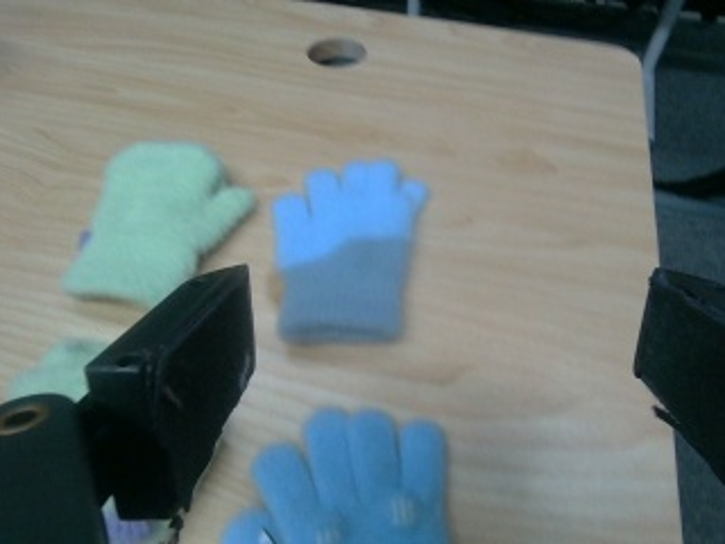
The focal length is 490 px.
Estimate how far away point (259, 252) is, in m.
0.27
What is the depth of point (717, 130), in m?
1.39
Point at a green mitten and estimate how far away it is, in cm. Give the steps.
Location: (171, 209)
Opposite edges: (82, 295), (210, 152)
Size in pixels = √((210 − 82)² + (295 − 152)²) = 192 px
Real size ≈ 10.4 cm
Distance = focal length × real size / size in pixels = 490 × 10.4 / 192 = 26.5 cm
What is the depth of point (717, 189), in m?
1.18
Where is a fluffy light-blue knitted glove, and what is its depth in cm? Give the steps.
Location: (365, 497)
Opposite edges: (254, 477), (445, 477)
Size in pixels = 445 − 254 = 191 px
Real size ≈ 7.4 cm
Distance = focal length × real size / size in pixels = 490 × 7.4 / 191 = 19.0 cm
